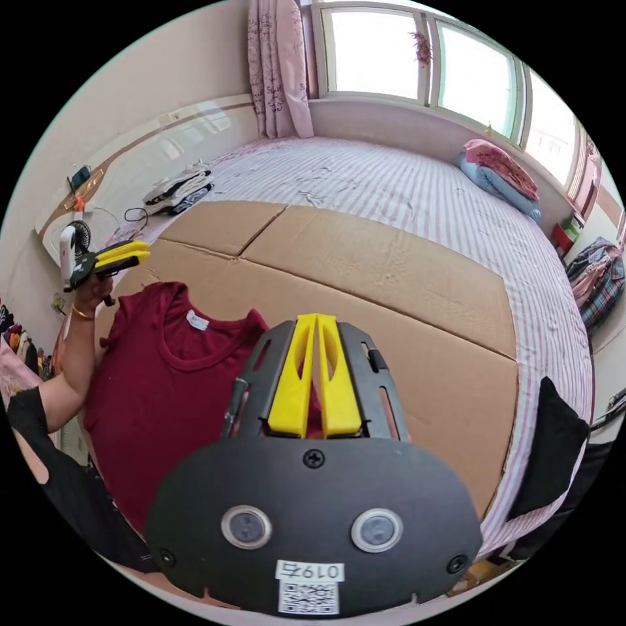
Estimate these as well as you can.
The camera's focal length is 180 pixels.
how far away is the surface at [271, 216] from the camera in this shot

52.8 centimeters

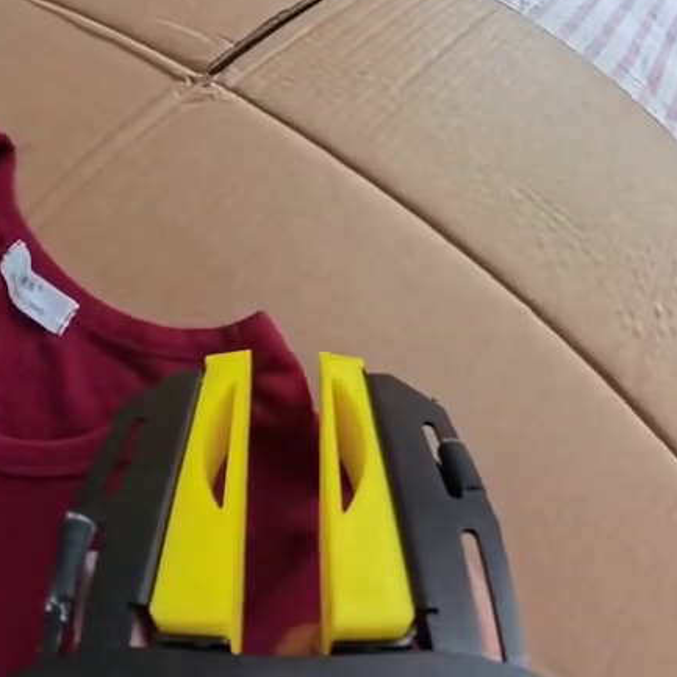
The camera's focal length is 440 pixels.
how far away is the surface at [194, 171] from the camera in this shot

26.6 centimeters

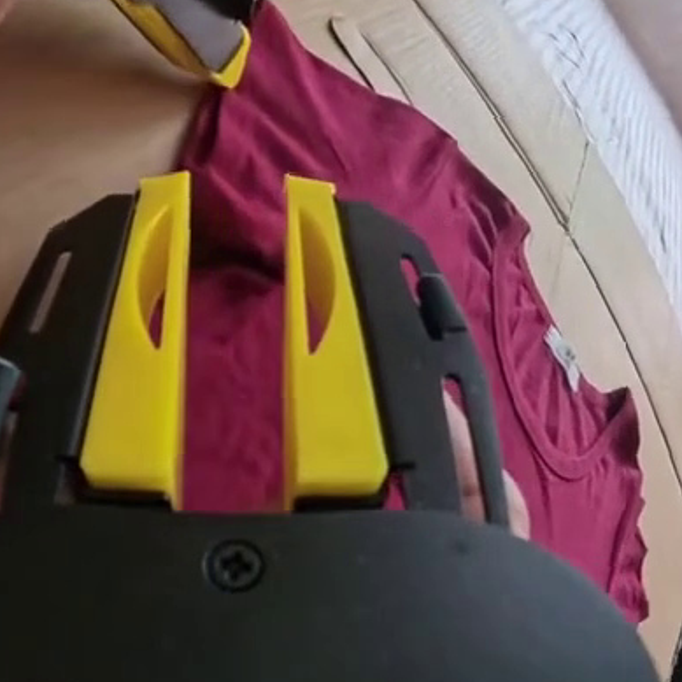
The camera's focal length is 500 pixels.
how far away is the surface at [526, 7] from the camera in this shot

82.2 centimeters

